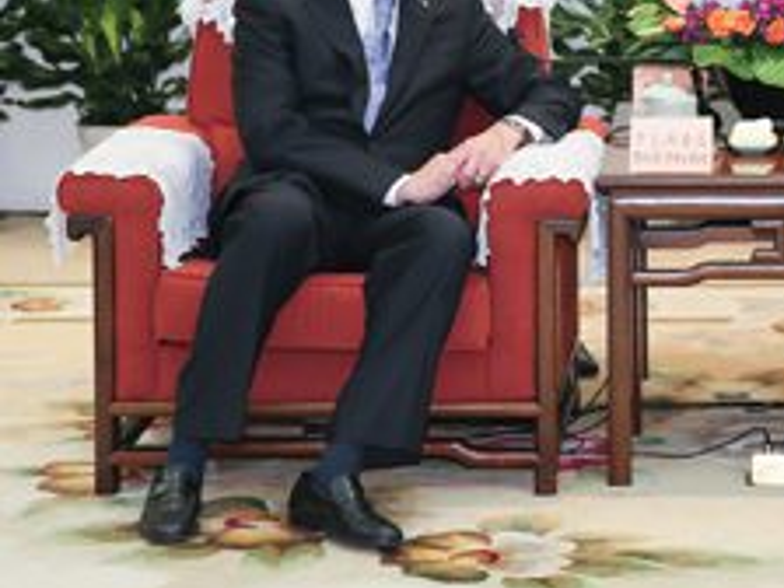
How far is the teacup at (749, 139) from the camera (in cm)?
530.9
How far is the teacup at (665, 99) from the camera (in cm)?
541.0
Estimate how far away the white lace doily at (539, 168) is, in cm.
509.8
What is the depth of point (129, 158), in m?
5.172
